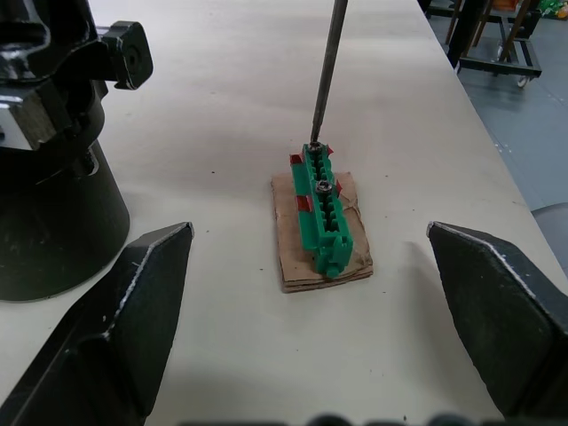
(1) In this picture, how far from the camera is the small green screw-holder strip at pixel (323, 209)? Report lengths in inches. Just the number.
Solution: 4.2
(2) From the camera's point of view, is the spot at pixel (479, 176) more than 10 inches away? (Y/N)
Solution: N.
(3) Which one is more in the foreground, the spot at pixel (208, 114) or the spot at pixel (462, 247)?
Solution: spot at pixel (462, 247)
